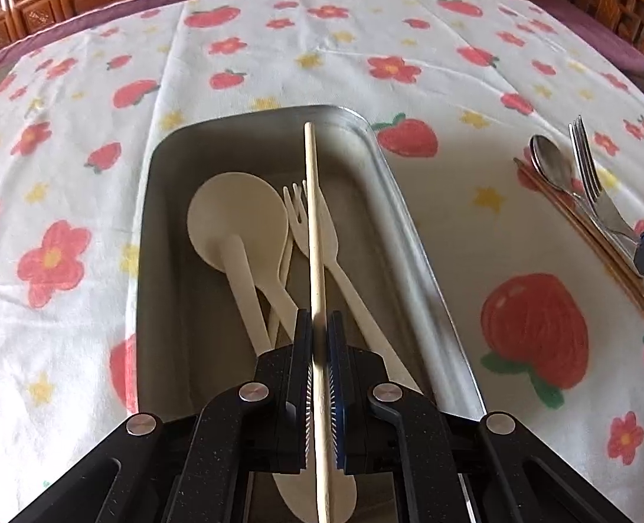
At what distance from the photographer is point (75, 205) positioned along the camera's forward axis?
22.8 centimetres

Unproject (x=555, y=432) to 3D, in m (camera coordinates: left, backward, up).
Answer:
(-0.126, -0.152, -0.097)

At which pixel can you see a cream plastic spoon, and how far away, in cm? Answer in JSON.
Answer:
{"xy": [235, 219], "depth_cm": 19.3}

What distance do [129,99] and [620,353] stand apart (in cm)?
46.1

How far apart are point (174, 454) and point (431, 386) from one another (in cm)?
13.2

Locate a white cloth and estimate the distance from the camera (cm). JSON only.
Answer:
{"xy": [55, 137], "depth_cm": 27.2}

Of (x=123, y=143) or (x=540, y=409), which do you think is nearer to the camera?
(x=540, y=409)

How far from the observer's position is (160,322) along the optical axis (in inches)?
5.88

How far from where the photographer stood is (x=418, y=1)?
0.440 meters

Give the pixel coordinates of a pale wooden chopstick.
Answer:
(315,219)

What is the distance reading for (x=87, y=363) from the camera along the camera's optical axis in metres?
0.170

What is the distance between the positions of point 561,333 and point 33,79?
2.152 feet

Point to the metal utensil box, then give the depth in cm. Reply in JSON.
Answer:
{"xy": [398, 208], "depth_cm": 16.2}

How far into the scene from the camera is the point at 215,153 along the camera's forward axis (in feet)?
0.659

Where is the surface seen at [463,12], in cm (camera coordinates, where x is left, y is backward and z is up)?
(-21.8, -42.6, 37.3)

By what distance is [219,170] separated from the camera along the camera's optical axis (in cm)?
20.8

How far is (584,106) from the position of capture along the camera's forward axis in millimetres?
310

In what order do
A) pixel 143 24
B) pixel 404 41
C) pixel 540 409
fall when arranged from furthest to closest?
pixel 143 24
pixel 404 41
pixel 540 409

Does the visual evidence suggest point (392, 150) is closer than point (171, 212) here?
No

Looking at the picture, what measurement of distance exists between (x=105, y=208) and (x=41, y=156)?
0.129 meters

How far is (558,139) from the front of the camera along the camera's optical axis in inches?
10.77
